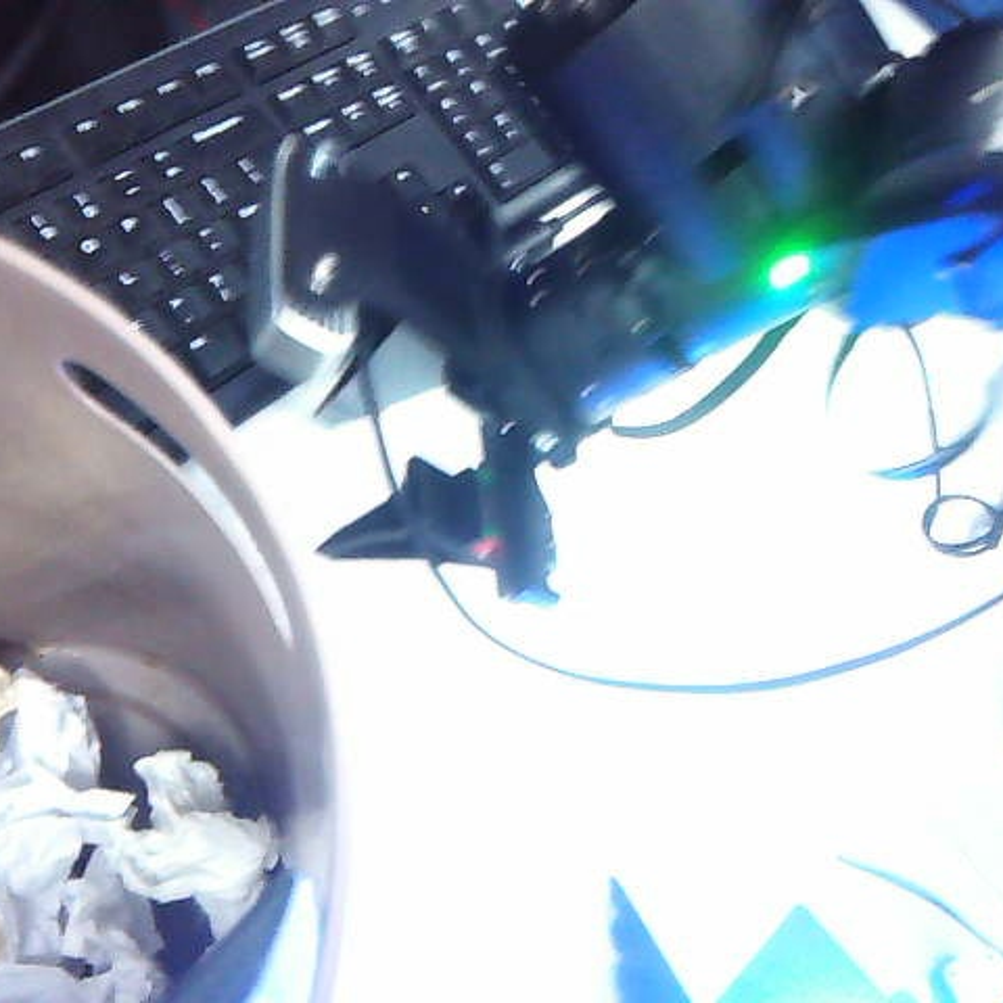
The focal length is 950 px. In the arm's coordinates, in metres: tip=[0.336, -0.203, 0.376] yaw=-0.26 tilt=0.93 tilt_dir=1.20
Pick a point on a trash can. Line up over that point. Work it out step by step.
Trash can: at (132, 627)
Spot straight below the gripper: (388, 909)
Gap right in the image ≈ -0.096 m
Gap up in the image ≈ 0.084 m
Image right, in the arm's axes = (cos(yaw), sin(yaw)) = (cos(-0.26), sin(-0.26)) = (0.966, -0.257)
Image up, in the arm's axes = (-sin(yaw), cos(yaw)) = (0.257, 0.966)
Move = gap right × image right + gap up × image up = -0.096 × (0.966, -0.257) + 0.084 × (0.257, 0.966) = (-0.071, 0.106) m
Goal = tip + move = (0.336, -0.203) + (-0.071, 0.106) = (0.265, -0.097) m
Distance to move = √((-0.071)² + 0.106²) = 0.128 m
Lined up before the move (within 0.02 m)? 0.128 ≥ 0.02, so no
